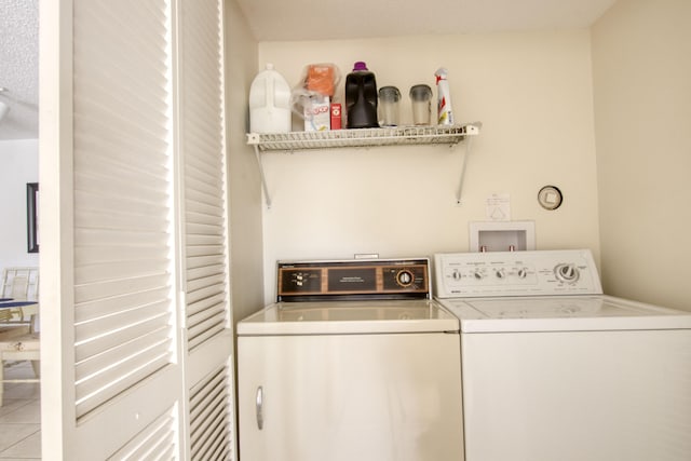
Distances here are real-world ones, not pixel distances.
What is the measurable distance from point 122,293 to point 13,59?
10.2 ft

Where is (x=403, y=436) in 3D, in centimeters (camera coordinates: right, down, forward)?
(21, 74, 122)

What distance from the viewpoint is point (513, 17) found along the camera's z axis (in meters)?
1.80

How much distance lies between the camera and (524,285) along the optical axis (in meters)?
1.66

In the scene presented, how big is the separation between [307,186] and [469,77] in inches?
43.9

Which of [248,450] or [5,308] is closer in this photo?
[248,450]

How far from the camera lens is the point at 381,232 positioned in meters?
1.94

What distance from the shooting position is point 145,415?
0.75 metres

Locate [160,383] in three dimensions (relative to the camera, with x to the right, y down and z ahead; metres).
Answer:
(-0.44, 0.37, 0.81)

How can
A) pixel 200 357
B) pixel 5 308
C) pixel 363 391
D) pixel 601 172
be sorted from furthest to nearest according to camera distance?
pixel 5 308 → pixel 601 172 → pixel 363 391 → pixel 200 357

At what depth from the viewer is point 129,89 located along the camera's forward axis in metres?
0.74

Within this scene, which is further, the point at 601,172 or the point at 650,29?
the point at 601,172

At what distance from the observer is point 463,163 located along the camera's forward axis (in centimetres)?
183

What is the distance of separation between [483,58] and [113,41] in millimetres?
1867

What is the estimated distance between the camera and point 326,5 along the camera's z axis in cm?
166

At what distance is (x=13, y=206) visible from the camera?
4723 mm

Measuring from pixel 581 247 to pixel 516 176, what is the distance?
535 millimetres

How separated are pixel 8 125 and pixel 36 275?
2016mm

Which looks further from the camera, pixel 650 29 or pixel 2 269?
pixel 2 269

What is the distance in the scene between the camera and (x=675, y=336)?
1146 millimetres

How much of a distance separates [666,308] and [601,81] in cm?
120

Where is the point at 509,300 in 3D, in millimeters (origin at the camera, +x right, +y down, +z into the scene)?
(757, 325, 1569)

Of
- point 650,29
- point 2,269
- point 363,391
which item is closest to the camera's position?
point 363,391
